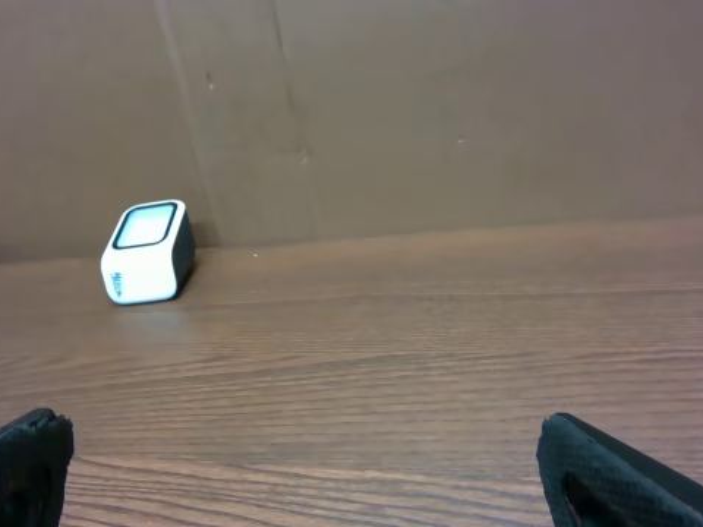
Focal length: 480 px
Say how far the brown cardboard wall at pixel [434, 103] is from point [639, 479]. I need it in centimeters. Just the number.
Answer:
53.7
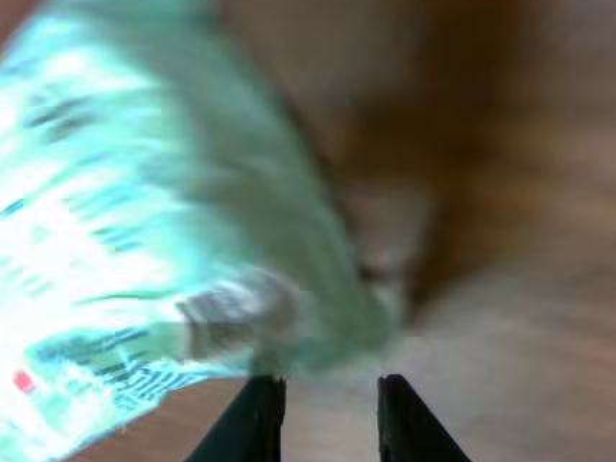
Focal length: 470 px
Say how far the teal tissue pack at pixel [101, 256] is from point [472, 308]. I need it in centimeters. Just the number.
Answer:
7.2
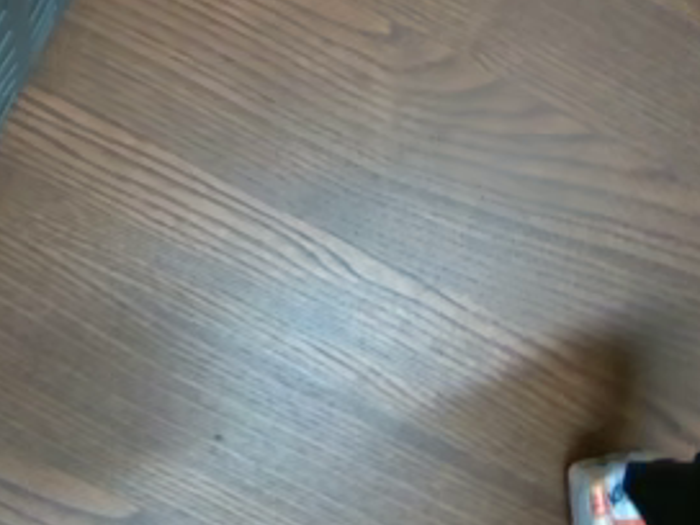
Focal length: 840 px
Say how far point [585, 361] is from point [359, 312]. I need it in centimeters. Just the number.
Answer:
12.8
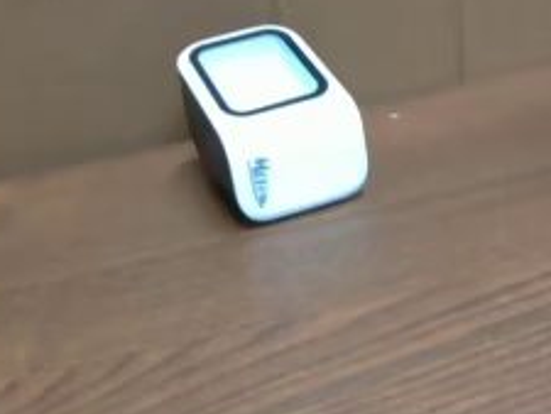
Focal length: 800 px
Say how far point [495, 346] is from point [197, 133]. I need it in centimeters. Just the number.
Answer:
25.5
